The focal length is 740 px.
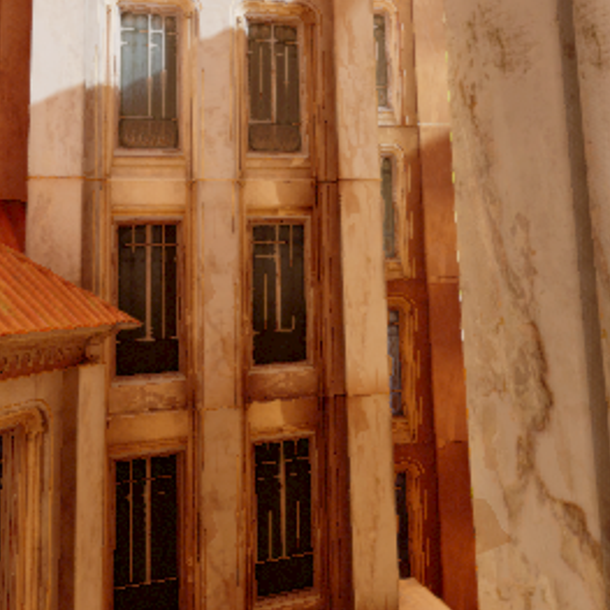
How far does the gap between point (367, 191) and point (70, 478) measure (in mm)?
6564

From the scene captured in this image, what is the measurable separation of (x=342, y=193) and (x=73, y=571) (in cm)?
700

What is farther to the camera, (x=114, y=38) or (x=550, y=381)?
(x=114, y=38)

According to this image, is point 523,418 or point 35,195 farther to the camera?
point 35,195

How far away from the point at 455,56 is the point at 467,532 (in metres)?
16.6

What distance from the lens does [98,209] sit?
12.8m

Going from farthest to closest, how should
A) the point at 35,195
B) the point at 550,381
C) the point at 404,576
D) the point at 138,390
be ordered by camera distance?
1. the point at 404,576
2. the point at 138,390
3. the point at 35,195
4. the point at 550,381

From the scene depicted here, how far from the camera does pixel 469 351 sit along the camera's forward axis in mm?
3019

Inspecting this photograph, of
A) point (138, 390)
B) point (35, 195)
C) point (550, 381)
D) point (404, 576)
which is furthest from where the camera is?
point (404, 576)

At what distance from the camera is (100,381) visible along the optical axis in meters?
11.9

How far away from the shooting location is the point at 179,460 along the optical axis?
13.5 metres

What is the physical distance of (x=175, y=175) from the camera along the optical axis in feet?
43.5

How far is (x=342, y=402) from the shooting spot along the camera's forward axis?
13761 millimetres

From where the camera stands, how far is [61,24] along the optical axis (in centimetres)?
1239

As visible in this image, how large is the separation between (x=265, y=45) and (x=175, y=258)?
4.36 metres

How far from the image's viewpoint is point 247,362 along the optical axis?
13.5m

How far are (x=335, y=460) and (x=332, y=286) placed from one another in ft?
9.92

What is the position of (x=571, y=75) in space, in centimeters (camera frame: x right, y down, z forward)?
(107, -92, 275)

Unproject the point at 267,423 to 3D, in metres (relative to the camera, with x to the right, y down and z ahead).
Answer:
(-0.53, 1.90, 13.63)

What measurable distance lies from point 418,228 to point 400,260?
93 cm

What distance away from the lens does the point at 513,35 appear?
2827 millimetres

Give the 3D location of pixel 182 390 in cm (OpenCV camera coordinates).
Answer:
(-195, 130, 1339)

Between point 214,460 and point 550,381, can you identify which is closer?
point 550,381
